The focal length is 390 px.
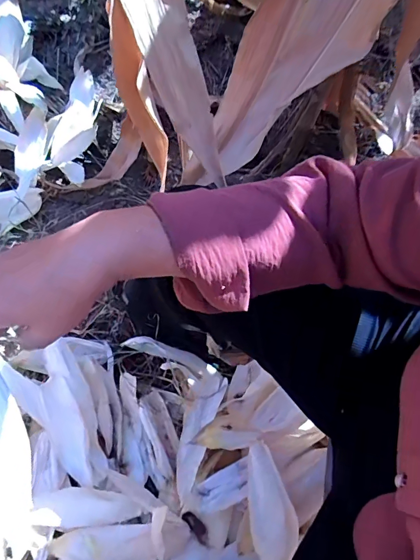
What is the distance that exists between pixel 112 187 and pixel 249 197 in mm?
665

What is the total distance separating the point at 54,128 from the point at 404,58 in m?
0.670

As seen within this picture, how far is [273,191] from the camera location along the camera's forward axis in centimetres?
31.7

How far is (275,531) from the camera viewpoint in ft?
1.972

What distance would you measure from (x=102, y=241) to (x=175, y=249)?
5.2 centimetres

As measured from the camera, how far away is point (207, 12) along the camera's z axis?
93.7 centimetres

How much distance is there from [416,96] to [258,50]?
2.486ft

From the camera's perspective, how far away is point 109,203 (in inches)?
33.57

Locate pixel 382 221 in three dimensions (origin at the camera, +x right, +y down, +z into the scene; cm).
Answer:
(12.6, -4.3, 29.3)

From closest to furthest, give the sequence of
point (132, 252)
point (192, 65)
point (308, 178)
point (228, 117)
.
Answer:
1. point (132, 252)
2. point (308, 178)
3. point (192, 65)
4. point (228, 117)

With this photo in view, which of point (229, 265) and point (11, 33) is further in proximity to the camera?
point (11, 33)

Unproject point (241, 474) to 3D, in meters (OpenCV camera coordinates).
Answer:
(0.048, 0.308, 0.638)

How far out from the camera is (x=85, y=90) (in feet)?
2.722

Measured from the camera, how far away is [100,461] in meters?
0.702

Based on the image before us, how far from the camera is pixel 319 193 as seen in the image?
31.8 centimetres

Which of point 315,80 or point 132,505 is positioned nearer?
point 315,80

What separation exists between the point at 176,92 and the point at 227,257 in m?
0.202

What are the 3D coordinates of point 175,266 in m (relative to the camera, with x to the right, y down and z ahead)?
(-0.026, -0.010, 0.289)

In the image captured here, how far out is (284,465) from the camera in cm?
64.2

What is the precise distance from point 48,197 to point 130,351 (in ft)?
1.264

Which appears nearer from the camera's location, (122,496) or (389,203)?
(389,203)

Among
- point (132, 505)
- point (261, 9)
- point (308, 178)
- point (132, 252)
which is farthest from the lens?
point (132, 505)

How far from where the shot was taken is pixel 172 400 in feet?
2.383
